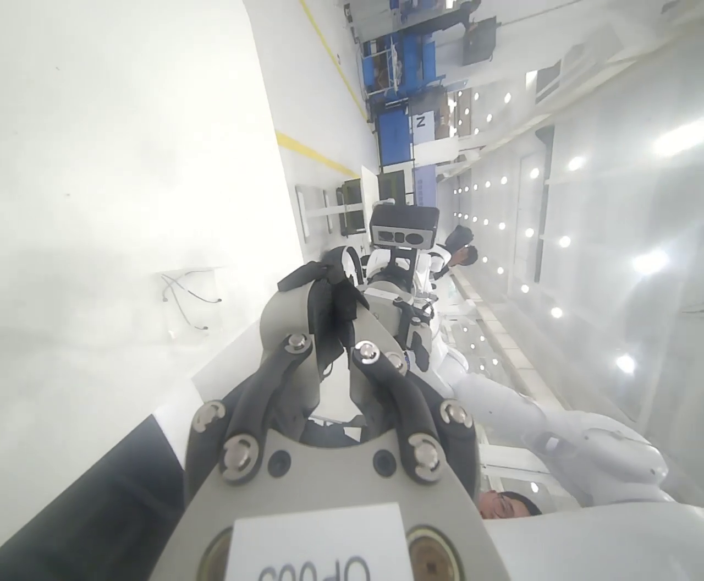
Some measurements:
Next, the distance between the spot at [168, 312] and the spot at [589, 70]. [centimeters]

603.3 cm

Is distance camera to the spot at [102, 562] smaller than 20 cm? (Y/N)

N

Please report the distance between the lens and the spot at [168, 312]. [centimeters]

30.3 cm

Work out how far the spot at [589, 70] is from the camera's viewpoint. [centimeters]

358.9 cm

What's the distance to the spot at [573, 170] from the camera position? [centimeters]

416.2 cm

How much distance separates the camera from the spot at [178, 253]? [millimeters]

321 mm

